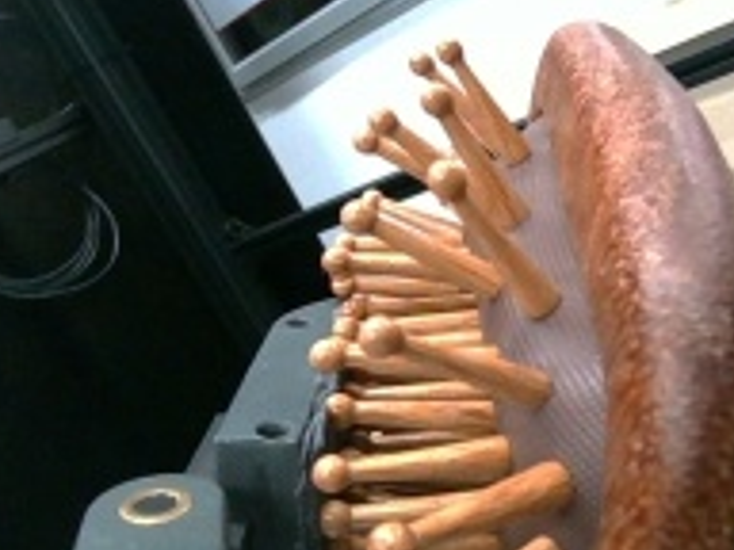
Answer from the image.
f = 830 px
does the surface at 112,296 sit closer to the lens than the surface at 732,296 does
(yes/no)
no

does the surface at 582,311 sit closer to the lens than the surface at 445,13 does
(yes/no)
yes

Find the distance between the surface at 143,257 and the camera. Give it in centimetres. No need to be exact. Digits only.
152

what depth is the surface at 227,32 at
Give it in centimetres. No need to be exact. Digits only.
160

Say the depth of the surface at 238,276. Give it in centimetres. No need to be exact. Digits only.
150

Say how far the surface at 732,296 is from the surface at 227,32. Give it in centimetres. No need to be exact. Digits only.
162

